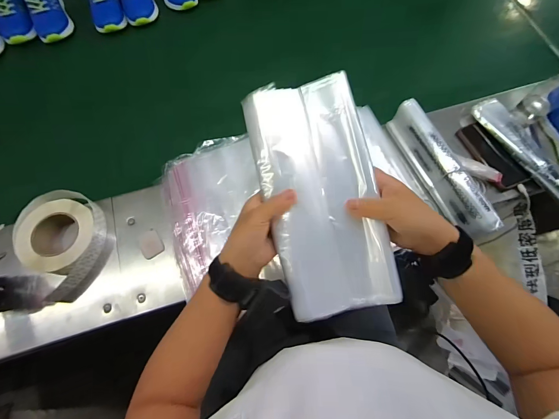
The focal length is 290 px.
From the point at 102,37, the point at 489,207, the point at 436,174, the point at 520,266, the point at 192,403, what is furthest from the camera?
the point at 102,37

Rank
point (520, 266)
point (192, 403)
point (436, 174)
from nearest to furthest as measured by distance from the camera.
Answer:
point (192, 403)
point (436, 174)
point (520, 266)

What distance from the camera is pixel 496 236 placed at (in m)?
0.675

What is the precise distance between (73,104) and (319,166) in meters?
0.576

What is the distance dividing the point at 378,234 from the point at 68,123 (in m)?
0.658

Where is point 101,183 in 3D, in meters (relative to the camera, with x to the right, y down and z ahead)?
(-0.390, -0.057, 0.634)

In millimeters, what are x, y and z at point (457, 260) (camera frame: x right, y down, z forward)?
(200, 57, 326)

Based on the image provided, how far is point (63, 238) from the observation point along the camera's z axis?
567mm

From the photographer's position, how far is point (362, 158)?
1.157 ft

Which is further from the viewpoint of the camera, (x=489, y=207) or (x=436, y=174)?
(x=436, y=174)

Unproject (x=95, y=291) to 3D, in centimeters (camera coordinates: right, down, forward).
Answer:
(-33.9, 15.0, 53.3)

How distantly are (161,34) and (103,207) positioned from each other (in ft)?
1.660

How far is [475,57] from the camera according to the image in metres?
0.910

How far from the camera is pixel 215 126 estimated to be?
32.58 inches

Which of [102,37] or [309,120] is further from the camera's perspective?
[102,37]

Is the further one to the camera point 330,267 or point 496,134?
point 496,134

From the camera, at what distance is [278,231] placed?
0.352 metres

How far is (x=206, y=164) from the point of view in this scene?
0.536 meters

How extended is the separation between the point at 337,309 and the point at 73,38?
93.1cm

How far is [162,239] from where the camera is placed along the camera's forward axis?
1.817 feet

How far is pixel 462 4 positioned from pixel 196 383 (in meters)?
1.231

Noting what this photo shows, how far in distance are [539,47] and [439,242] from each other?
82.2 centimetres

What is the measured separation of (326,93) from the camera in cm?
36.2
